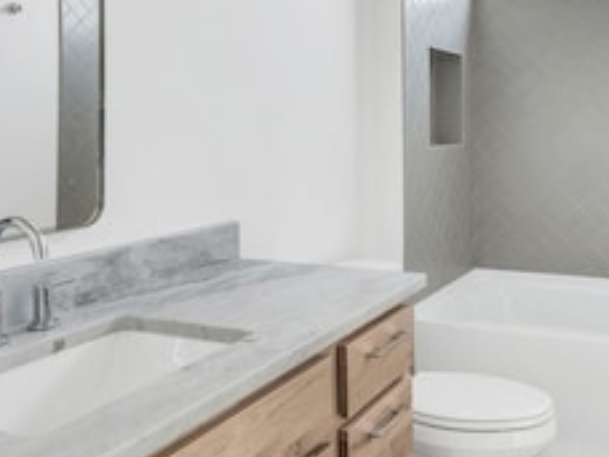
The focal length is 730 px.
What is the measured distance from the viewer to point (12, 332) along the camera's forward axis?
4.83 ft

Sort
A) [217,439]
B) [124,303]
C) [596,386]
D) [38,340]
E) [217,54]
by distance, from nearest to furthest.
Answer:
[217,439], [38,340], [124,303], [217,54], [596,386]

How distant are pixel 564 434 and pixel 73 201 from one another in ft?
6.26

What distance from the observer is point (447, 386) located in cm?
232

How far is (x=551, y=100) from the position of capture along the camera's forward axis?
331cm

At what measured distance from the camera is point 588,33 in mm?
3184

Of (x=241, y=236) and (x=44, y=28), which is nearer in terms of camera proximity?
(x=44, y=28)

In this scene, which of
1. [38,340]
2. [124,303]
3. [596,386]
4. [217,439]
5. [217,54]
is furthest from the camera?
[596,386]

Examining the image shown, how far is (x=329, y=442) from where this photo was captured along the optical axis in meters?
1.46

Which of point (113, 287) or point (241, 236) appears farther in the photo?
point (241, 236)

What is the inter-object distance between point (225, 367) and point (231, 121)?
101cm

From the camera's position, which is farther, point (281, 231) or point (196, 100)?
point (281, 231)

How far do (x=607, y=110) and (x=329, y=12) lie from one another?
4.82 ft

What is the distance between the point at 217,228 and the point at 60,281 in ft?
1.69

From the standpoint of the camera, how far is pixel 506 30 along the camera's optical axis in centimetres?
338

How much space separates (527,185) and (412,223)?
0.84 meters

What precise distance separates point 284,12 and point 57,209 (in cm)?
103

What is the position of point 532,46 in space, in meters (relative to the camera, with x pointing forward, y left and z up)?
(3.33, -1.11, 0.88)

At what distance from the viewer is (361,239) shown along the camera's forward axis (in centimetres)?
285

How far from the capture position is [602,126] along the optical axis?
10.5 feet

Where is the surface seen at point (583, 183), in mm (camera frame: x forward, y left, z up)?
(3284, -1322, 215)

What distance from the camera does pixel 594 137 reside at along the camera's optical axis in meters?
3.22

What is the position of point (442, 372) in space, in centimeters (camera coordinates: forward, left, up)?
(265, -51, -50)
